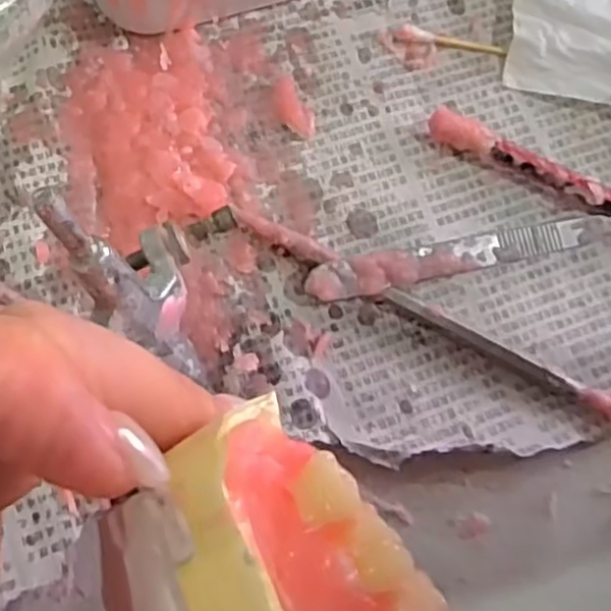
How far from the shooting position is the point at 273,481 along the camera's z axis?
11.0cm

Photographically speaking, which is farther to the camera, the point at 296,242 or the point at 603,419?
the point at 603,419

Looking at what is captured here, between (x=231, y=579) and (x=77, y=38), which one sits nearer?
(x=231, y=579)

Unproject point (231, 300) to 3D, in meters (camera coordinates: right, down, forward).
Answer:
(-0.024, -0.003, 0.224)

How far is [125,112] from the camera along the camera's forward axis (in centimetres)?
21.9

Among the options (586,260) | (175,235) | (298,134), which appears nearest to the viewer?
(175,235)

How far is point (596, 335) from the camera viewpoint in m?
0.26

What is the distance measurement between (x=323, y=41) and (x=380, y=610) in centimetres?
19.4

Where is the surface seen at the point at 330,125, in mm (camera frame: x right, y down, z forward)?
(8, -63, 244)

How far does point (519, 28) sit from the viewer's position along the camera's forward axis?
0.869ft

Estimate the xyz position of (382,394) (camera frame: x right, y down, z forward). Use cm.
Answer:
(2.0, 2.4, 23.5)

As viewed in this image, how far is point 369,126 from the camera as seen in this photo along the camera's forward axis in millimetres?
249

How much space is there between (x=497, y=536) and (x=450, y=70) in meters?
0.15

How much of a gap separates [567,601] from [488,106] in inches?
6.01

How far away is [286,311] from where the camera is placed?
0.23 metres

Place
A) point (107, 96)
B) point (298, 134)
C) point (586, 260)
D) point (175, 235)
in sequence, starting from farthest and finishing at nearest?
point (586, 260), point (298, 134), point (107, 96), point (175, 235)

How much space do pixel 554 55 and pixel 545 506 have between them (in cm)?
14.9

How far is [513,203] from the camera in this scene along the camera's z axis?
0.856 feet

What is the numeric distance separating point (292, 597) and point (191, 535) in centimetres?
1.5

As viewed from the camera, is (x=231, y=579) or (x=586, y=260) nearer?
(x=231, y=579)

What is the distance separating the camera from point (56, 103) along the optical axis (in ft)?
0.70

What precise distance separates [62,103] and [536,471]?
184 mm

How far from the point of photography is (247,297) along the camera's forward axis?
0.741 feet
